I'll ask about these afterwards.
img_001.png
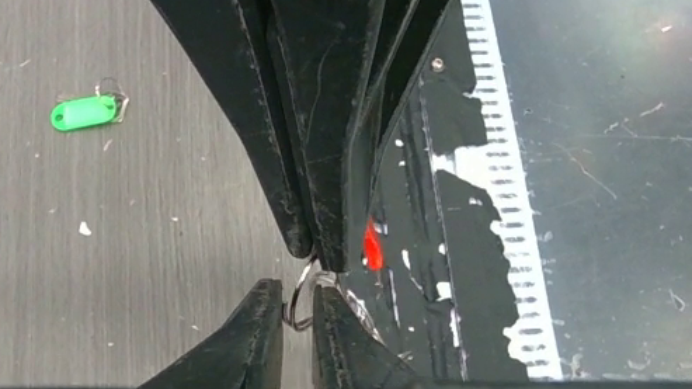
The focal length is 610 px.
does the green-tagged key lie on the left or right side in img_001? left
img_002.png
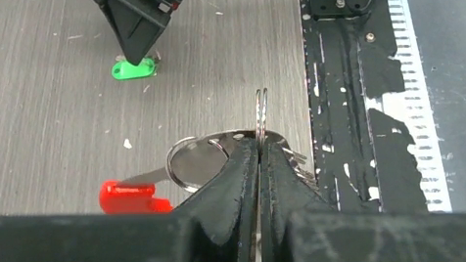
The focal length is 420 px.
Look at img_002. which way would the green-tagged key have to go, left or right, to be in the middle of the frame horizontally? right
